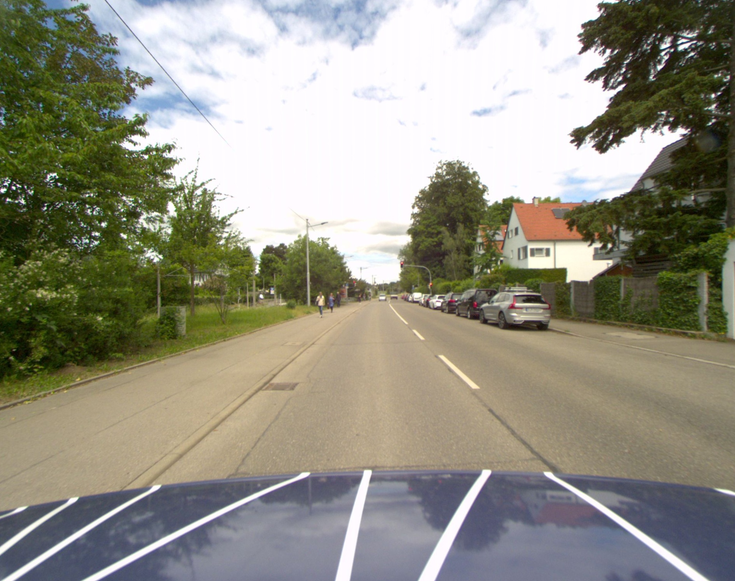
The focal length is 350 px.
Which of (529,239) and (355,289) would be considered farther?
(355,289)

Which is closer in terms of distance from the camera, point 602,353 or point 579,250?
point 602,353

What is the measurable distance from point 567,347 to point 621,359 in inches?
77.7

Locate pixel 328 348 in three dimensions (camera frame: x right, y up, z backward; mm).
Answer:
(-1218, -1800, -10837)

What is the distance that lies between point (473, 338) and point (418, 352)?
4.25 meters

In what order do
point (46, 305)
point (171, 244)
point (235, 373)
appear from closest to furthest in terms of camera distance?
point (46, 305) < point (235, 373) < point (171, 244)

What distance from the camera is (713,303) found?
432 inches

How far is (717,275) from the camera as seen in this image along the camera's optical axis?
11.0 meters

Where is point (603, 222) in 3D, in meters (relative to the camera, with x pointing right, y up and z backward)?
(9.64, 2.75, -14.36)

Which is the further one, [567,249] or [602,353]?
[567,249]

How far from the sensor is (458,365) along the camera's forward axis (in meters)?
8.33

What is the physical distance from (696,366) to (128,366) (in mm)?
13390

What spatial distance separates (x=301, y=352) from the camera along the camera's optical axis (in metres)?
9.94

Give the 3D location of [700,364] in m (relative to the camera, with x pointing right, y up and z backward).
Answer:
(8.04, -1.79, -8.45)

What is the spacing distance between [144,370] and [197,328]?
28.6ft

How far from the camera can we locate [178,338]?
11.6 metres

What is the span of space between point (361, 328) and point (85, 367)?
10.2 meters

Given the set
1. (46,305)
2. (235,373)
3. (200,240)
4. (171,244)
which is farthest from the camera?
(200,240)

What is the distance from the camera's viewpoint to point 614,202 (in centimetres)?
1790

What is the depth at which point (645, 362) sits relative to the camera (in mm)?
9057

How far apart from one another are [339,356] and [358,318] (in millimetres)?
13554

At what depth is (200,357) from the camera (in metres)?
9.31

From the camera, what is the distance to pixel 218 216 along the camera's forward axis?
18352mm
